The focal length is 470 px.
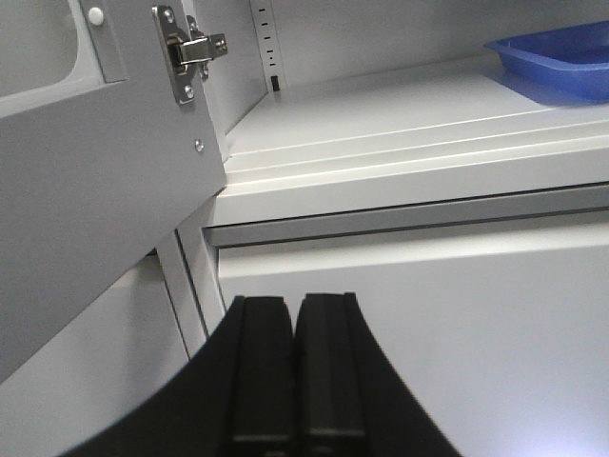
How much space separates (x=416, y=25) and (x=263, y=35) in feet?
0.754

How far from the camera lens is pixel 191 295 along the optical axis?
1.264ft

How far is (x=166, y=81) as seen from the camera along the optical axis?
29.0cm

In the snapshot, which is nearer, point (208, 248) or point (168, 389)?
point (168, 389)

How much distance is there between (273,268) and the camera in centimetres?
37.1

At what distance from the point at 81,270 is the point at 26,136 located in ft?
0.207

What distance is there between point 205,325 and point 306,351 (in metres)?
0.327

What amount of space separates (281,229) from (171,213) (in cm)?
9.5

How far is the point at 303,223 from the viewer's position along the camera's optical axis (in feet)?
1.154

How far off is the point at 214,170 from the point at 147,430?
0.285 m

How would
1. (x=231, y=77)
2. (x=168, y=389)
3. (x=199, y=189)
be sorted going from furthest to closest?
(x=231, y=77) → (x=199, y=189) → (x=168, y=389)

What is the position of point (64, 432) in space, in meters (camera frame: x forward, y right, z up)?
(0.467, -0.226, -0.222)

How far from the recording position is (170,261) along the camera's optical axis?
0.374 m

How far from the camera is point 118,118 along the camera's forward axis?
244 millimetres

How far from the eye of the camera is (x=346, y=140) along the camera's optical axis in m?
0.407

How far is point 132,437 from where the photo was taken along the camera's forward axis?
0.066 m

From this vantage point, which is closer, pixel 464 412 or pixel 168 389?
pixel 168 389

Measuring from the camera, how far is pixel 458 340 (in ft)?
1.192

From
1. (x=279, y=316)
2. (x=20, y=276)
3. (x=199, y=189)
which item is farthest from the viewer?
(x=199, y=189)

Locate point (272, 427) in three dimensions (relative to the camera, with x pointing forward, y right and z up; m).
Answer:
(0.075, -0.003, -0.035)

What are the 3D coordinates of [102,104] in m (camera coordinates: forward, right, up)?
(0.234, -0.094, 0.051)

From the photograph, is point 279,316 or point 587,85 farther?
point 587,85

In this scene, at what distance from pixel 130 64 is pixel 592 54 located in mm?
550
